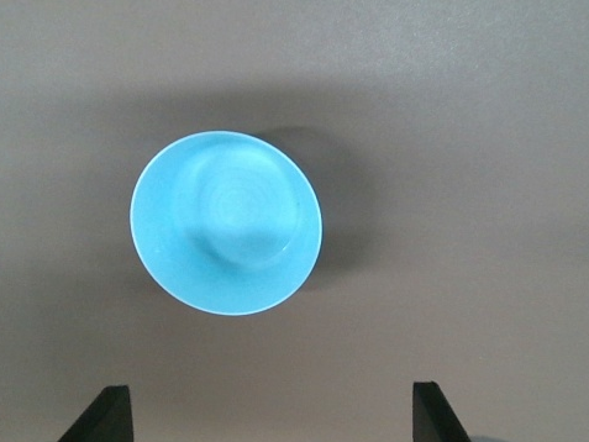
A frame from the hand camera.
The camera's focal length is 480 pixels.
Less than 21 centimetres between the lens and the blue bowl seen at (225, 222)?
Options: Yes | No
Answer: No
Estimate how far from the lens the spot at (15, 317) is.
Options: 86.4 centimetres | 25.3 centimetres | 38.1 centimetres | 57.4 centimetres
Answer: 38.1 centimetres
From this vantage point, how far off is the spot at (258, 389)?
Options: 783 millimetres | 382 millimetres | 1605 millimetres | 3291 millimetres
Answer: 382 millimetres
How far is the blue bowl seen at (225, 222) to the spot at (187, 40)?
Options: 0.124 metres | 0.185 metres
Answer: 0.124 metres
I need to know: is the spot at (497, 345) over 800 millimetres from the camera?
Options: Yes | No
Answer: No
